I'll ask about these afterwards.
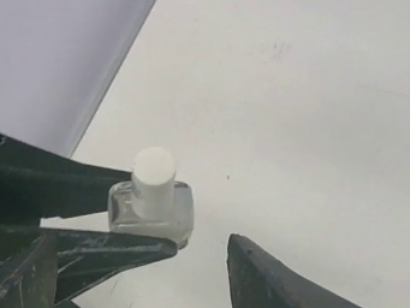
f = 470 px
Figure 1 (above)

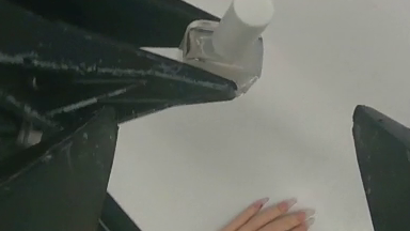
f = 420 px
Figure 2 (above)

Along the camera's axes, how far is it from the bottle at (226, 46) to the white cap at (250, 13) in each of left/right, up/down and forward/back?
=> Right by 9 millimeters, up by 11 millimeters and back by 17 millimeters.
